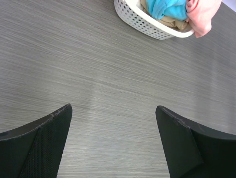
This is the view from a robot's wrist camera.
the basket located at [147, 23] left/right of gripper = right
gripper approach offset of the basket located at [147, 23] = 25 centimetres
